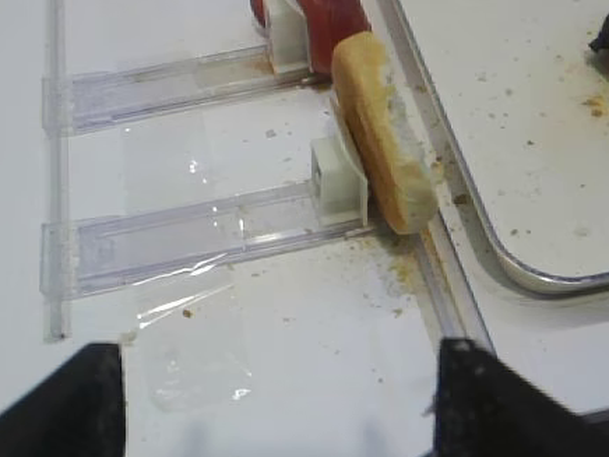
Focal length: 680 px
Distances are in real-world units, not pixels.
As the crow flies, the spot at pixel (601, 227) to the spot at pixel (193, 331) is one hundred ninety millimetres.
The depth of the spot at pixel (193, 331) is three hundred two millimetres.
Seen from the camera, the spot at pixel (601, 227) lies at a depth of three hundred eighteen millimetres.
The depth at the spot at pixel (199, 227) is three hundred thirty-two millimetres.
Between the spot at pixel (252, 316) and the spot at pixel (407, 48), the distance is one hundred eighty-three millimetres.
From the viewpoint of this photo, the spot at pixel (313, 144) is two hundred ninety-nine millimetres away.
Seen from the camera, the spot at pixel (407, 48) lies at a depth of three hundred eighty-nine millimetres.
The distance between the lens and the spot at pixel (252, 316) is three hundred four millimetres.
